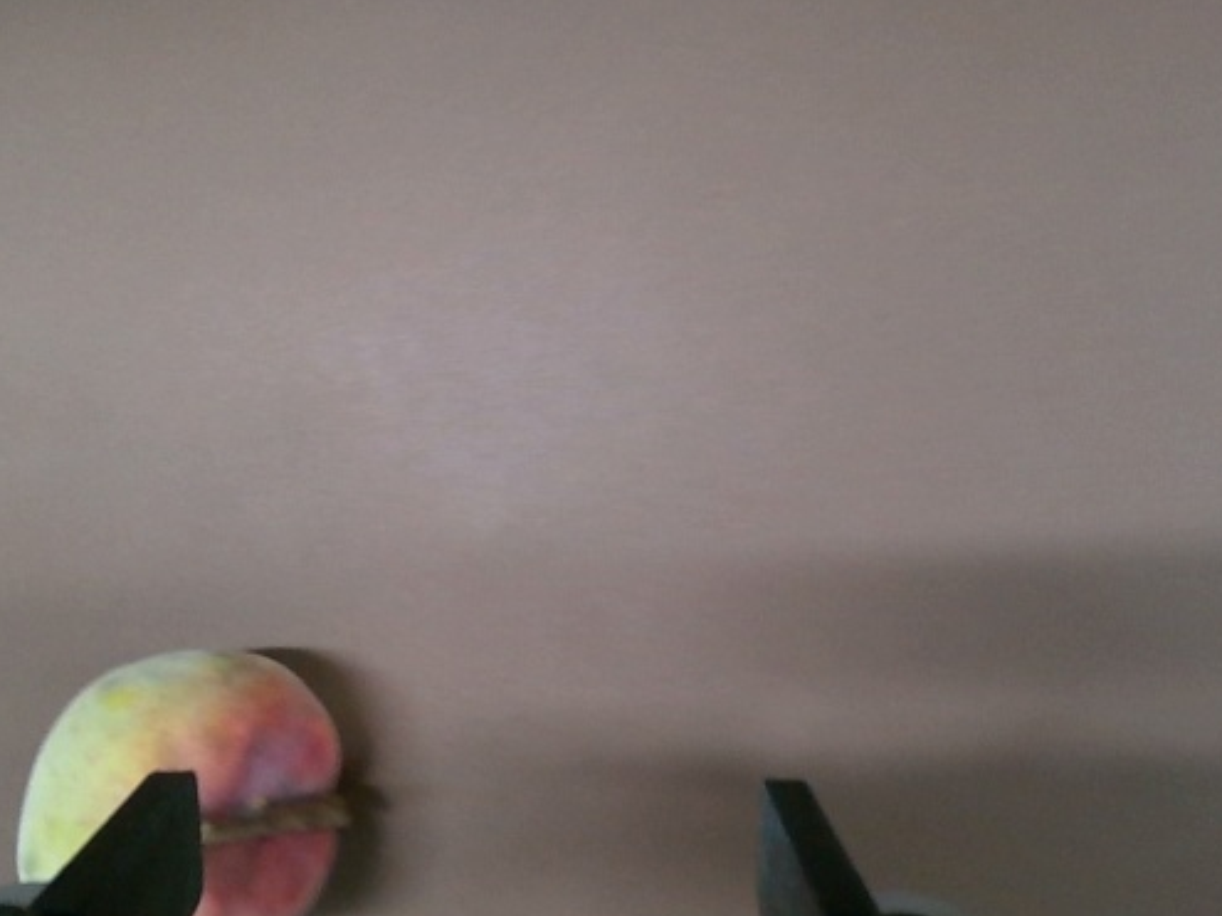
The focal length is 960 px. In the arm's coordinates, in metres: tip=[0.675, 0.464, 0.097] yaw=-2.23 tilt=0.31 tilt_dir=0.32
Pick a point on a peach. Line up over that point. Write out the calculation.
Peach: pixel (233, 719)
Spot straight below the gripper: (602, 689)
Gap right in the image ≈ -0.081 m
Gap up in the image ≈ 0.000 m
Image right, in the arm's axes = (cos(yaw), sin(yaw)) = (cos(-2.23), sin(-2.23)) = (-0.612, -0.790)
Image up, in the arm's axes = (-sin(yaw), cos(yaw)) = (0.790, -0.612)
Move = gap right · image right + gap up · image up = -0.081 · (-0.612, -0.790) + 0.000 · (0.790, -0.612) = (0.050, 0.064) m
Target = tip + move = (0.675, 0.464) + (0.050, 0.064) = (0.725, 0.528) m
Length of the move = √(0.050² + 0.064²) = 0.081 m
Lined up before the move (within 0.02 m)? 0.081 ≥ 0.02, so no
